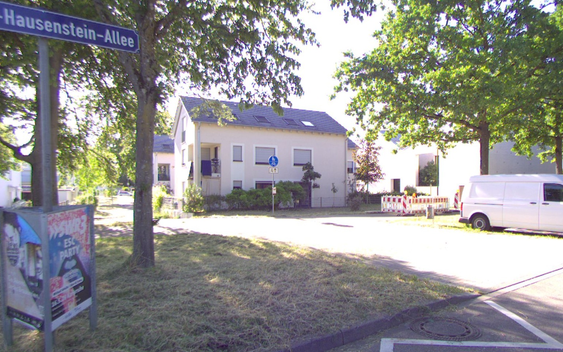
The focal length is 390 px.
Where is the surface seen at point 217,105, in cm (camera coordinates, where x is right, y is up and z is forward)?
(-255, 270, 1583)

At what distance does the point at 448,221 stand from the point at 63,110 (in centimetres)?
1685

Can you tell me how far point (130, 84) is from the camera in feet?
19.6

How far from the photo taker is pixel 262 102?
850 cm

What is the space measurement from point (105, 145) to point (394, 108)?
69.0m

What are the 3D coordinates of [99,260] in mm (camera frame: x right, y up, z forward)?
(-3188, -1435, 6992)

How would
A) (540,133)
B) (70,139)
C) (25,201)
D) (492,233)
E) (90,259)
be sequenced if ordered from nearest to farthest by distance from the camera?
(25,201)
(90,259)
(492,233)
(70,139)
(540,133)

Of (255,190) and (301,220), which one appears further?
(255,190)

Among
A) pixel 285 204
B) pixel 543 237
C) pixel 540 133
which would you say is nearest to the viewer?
pixel 543 237

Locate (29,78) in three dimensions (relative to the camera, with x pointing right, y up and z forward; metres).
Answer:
(-4.44, 1.65, 7.19)

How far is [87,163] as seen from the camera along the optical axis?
21375 millimetres

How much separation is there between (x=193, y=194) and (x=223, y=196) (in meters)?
2.21

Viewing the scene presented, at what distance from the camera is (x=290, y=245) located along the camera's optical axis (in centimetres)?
955

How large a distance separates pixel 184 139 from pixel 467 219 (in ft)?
89.0

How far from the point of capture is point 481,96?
13615 millimetres

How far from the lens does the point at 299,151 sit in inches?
1397

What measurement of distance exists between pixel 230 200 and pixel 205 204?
6.23 feet

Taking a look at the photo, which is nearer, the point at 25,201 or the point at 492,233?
the point at 25,201

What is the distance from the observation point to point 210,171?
31643 millimetres

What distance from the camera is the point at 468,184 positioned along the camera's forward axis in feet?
47.7

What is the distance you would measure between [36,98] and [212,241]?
9.11 metres

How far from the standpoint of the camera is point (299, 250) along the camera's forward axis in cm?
854
